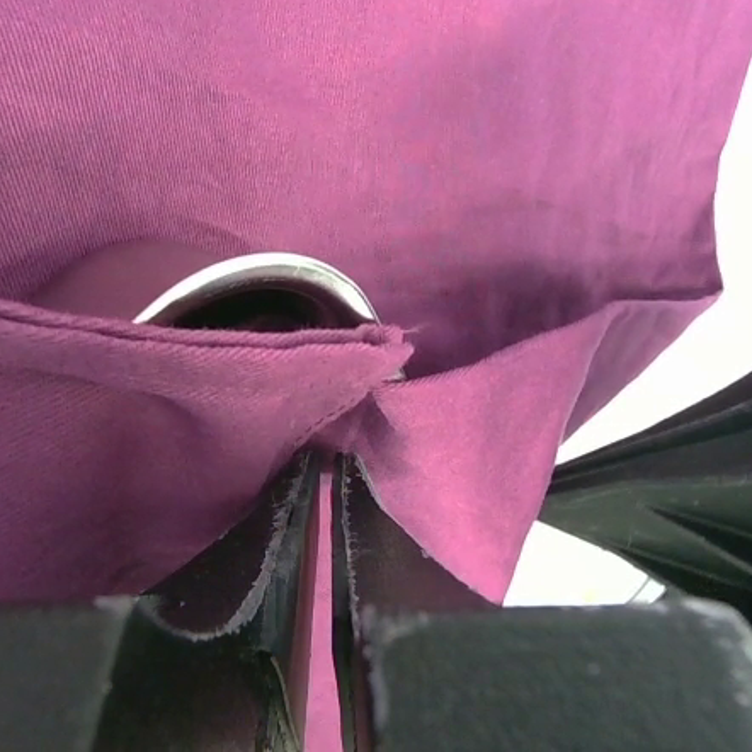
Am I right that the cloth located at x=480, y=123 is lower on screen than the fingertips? no
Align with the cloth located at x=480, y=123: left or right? right
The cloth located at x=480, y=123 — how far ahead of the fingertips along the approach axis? ~89 mm
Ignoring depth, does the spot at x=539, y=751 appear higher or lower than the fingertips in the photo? lower
